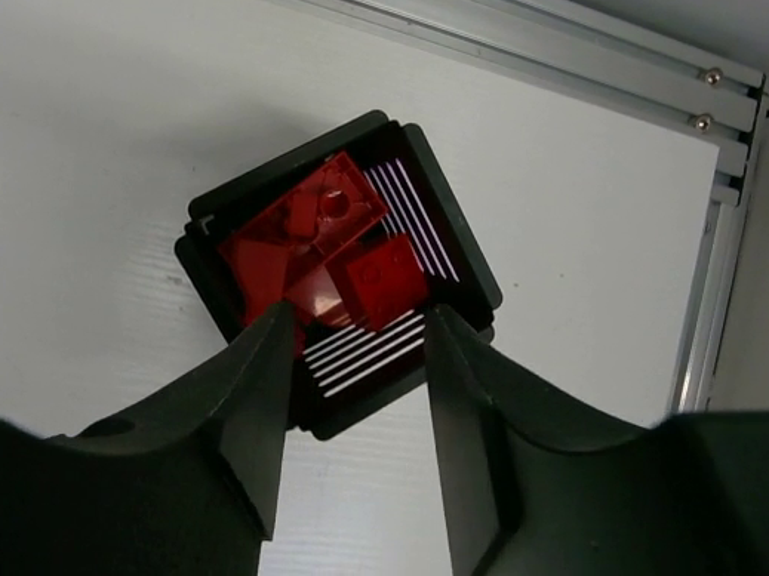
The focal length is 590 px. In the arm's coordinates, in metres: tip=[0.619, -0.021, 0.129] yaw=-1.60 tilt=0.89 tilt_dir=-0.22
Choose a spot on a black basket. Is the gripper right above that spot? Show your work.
Black basket: pixel (353, 369)
Where the gripper would land: (310, 283)
Error right in the image ≈ 0.012 m
Error up in the image ≈ -0.030 m
Image right, in the arm's axes = (cos(yaw), sin(yaw)) = (cos(-1.60), sin(-1.60)) = (-0.029, -1.000)
Image up, in the arm's axes = (-sin(yaw), cos(yaw)) = (1.000, -0.029)
Move = error right × image right + error up × image up = 0.012 × (-0.029, -1.000) + (-0.030) × (1.000, -0.029) = (-0.030, -0.011) m
New position = tip + move = (0.619, -0.021) + (-0.030, -0.011) = (0.589, -0.032) m
Distance to move = √((-0.030)² + (-0.011)²) = 0.032 m
Lined up (within 0.02 m)? 0.032 ≥ 0.02, so no
